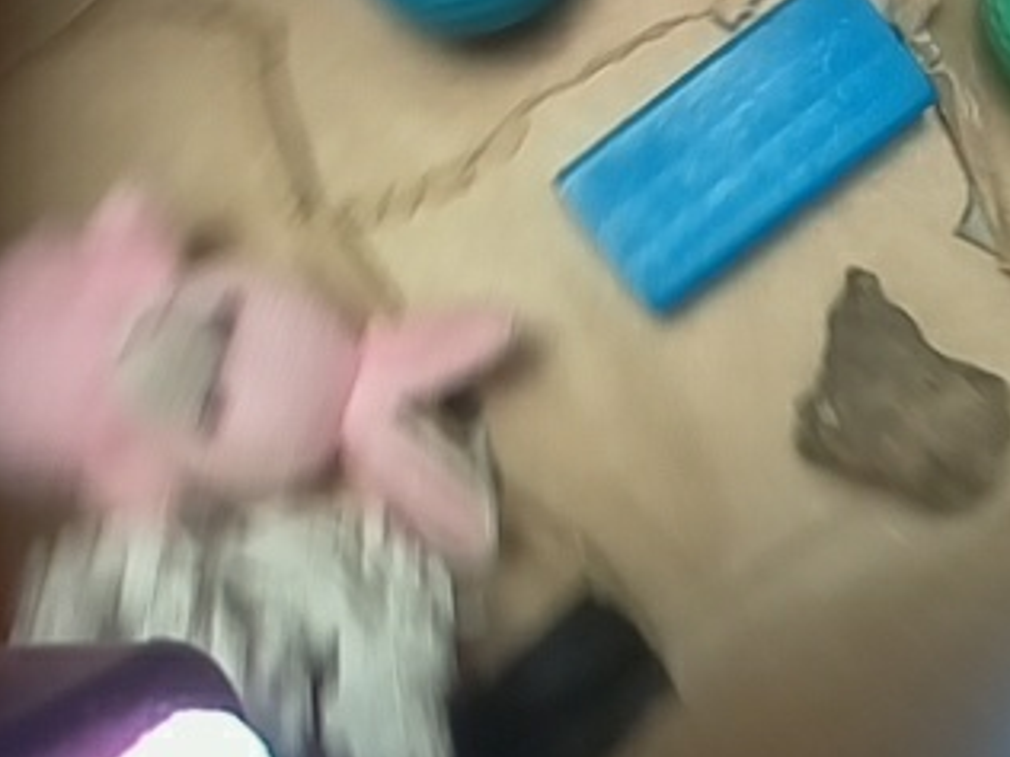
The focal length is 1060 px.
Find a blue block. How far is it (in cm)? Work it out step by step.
Position in the image: (688, 186)
Endpoints: (605, 251), (890, 30)
Size in pixels = √((890 − 605)² + (251 − 30)²) = 361 px
Physical size ≈ 6.2 cm
Depth = focal length × physical size / size in pixels = 1060 × 6.2 / 361 = 18.2 cm
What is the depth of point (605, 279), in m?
0.191
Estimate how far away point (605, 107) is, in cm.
19.4
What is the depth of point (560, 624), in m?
0.189
